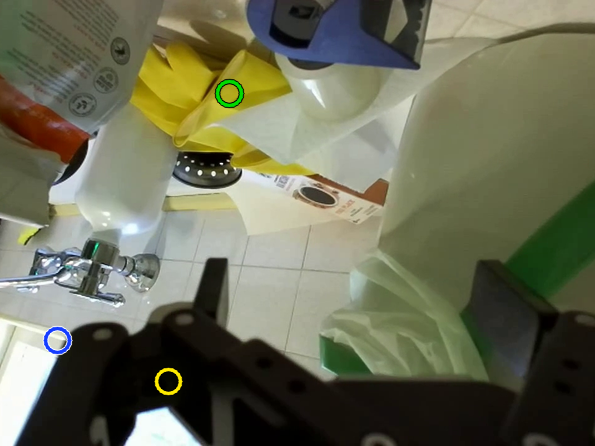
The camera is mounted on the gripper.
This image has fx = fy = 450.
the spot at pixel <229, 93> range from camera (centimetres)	33.3
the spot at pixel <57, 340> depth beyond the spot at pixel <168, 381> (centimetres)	85.7
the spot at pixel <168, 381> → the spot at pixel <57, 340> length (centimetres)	101.6
